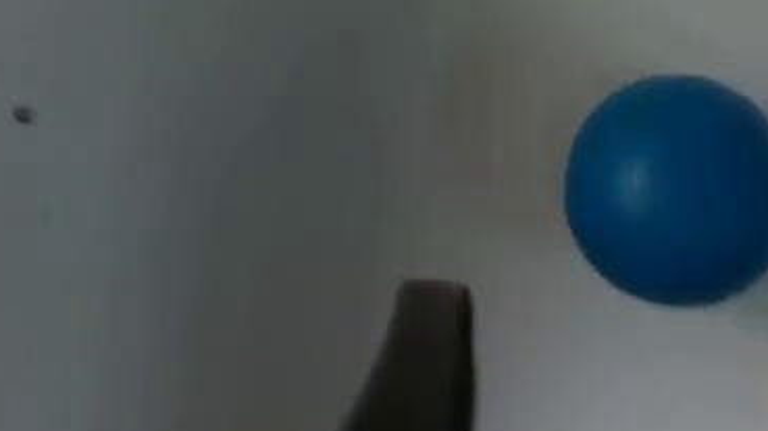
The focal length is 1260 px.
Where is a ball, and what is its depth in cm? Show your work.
Position in the image: (679, 173)
Edges: (679, 75), (679, 305)
Size in pixels = 305 - 75 = 230 px
Actual size ~ 4.2 cm
Depth = focal length * actual size / size in pixels = 1260 * 4.2 / 230 = 23.0 cm
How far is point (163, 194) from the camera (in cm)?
27.1
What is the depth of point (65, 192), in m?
0.271
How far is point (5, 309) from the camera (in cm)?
26.9
